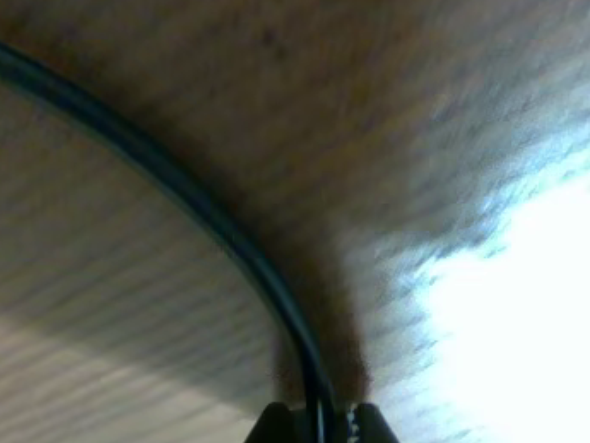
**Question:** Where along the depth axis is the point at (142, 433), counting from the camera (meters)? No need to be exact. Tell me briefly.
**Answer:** In this image, the depth of the point at (142, 433) is roughly 0.10 meters.

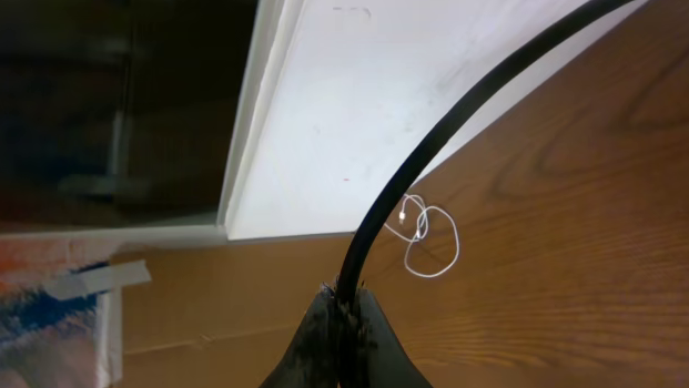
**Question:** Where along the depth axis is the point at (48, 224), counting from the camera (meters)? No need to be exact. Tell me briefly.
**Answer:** In this image, the depth of the point at (48, 224) is roughly 0.77 meters.

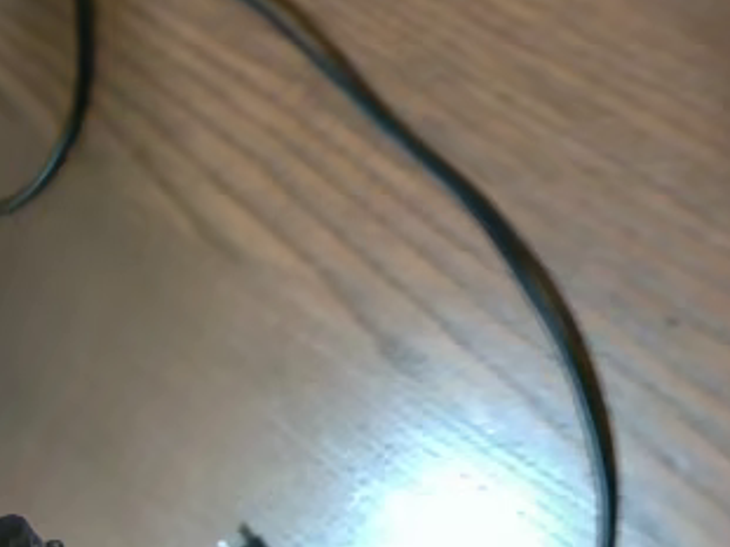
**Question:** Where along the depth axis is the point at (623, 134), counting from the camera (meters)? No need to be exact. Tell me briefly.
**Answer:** In this image, the depth of the point at (623, 134) is roughly 0.22 meters.

